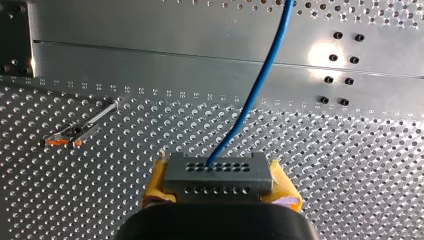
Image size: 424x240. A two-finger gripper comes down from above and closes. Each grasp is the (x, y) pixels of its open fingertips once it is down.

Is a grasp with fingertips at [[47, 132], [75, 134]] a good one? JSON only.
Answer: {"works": false, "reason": "finger_hits_object"}

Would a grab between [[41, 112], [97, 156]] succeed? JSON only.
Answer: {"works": true}

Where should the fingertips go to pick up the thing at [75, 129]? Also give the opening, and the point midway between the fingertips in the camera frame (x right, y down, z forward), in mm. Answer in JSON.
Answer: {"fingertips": [[59, 146], [83, 120]], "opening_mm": 39, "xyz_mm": [-146, 5, 311]}

